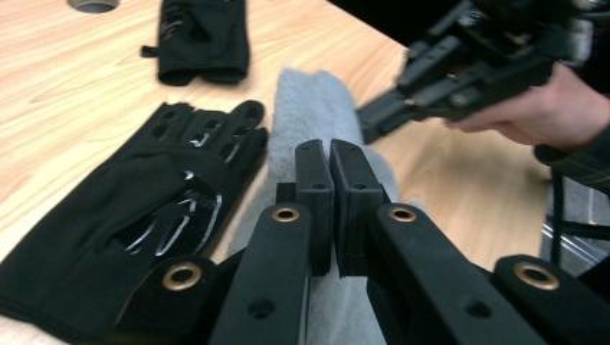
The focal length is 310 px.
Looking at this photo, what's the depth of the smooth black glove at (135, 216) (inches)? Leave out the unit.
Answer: 8.2
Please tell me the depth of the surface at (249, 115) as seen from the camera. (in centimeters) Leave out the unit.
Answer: 28.5
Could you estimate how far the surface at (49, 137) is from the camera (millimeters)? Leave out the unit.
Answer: 240
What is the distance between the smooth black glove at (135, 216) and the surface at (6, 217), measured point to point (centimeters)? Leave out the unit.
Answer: 8.2
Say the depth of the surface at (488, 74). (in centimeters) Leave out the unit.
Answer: 18.5
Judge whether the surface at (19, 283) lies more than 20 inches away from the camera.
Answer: Nope
